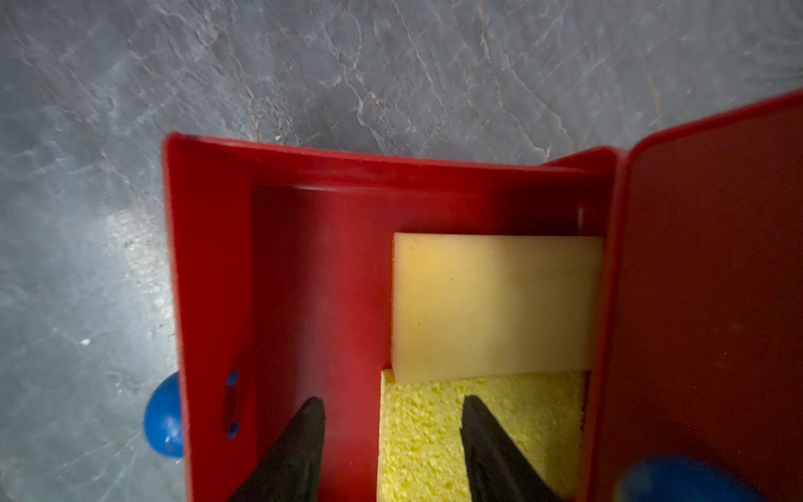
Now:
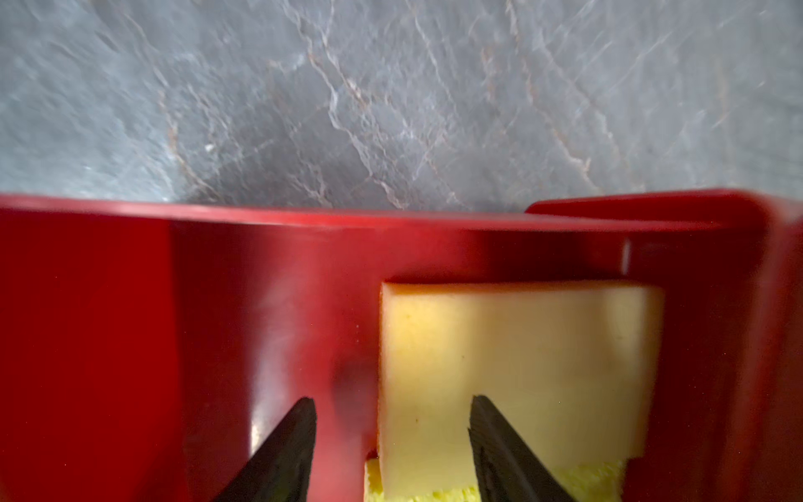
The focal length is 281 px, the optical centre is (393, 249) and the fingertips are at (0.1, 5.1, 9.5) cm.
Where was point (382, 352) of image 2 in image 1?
[393, 284]
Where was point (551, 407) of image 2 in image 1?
[518, 322]
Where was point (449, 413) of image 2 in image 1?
[442, 320]
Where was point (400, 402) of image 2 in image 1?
[407, 310]
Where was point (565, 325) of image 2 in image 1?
[526, 262]
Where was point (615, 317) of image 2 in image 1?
[564, 258]
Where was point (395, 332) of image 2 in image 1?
[402, 261]
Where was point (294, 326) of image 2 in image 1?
[332, 265]
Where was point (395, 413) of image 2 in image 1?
[403, 318]
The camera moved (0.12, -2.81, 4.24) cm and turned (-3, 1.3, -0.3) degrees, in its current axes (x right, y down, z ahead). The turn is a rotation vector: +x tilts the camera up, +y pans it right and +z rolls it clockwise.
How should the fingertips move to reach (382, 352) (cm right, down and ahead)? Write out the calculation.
Match in image 1: (393, 284)
Lens distortion: small
Corrected for the turn = (393, 284) rotated by (3, -1.3, 0.3) degrees = (386, 269)
Disparity in y = 269 − 352 = -83 px
Pixels from centre = 269 − 249 = 20 px
Depth = (focal length × move down − pixels from centre × move ahead) / disparity = (281 × (-2.81) − 20 × 4.24) / (-83) = (-789.61 − 84.8) / (-83) = -874.41 / (-83) = 10.5 cm
Right of the camera ≈ -0.4 cm
Down from the camera ≈ 3.6 cm
Offset = (right, down, depth) − fingertips = (-0.4, 3.6, 10.5) − (0.1, 5.1, 9.5) = (-0.5, -1.5, 1.0) cm
Would the fingertips close on that exact spot? no
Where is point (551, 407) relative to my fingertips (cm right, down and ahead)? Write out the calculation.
Match in image 1: (518, 322)
Lens distortion: small
Corrected for the turn = (518, 322) rotated by (3, -1.3, 0.3) degrees = (509, 306)
Disparity in y = 306 − 407 = -101 px
Pixels from centre = 306 − 249 = 57 px
Depth = (focal length × move down − pixels from centre × move ahead) / disparity = (281 × (-2.81) − 57 × 4.24) / (-101) = (-789.61 − 241.68) / (-101) = -1031.29 / (-101) = 10.2 cm
Right of the camera ≈ 5.7 cm
Down from the camera ≈ 5.3 cm
Offset = (right, down, depth) − fingertips = (5.7, 5.3, 10.2) − (0.1, 5.1, 9.5) = (5.6, 0.2, 0.7) cm
Would the fingertips close on that exact spot? no
